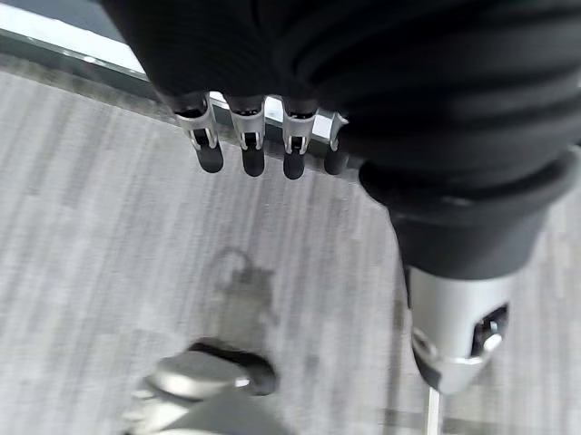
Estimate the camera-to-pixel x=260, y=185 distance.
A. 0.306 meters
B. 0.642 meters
B. 0.642 meters
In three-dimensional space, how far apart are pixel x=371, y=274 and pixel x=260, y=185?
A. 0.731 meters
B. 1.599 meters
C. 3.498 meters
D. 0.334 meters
D. 0.334 meters
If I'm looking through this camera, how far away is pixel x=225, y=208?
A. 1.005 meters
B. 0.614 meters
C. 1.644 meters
B. 0.614 meters
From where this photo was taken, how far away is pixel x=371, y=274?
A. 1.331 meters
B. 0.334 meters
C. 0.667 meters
C. 0.667 meters
